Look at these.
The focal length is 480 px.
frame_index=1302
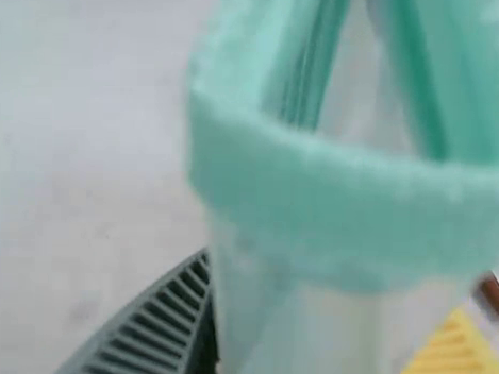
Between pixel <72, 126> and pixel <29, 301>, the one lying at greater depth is pixel <72, 126>.
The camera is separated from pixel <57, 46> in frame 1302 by 367 mm.
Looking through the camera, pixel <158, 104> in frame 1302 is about 334 mm away.
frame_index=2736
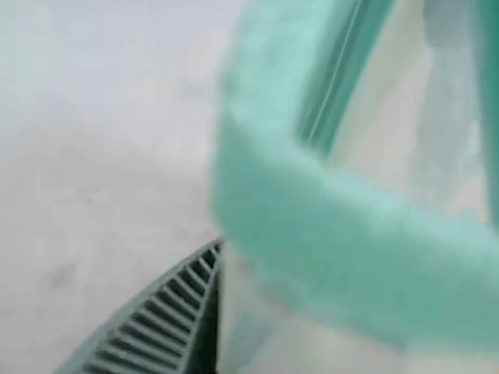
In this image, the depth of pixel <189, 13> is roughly 350 mm.
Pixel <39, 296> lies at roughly 237 mm from the camera.
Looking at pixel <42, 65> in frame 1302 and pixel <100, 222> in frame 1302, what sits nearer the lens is pixel <100, 222> in frame 1302.
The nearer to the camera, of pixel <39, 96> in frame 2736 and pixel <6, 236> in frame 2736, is pixel <6, 236> in frame 2736.
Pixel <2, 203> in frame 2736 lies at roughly 262 mm from the camera.
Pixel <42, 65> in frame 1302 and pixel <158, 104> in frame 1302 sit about 94 mm from each other.
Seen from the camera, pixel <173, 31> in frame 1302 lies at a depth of 377 mm.
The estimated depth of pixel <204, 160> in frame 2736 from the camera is 284 mm.
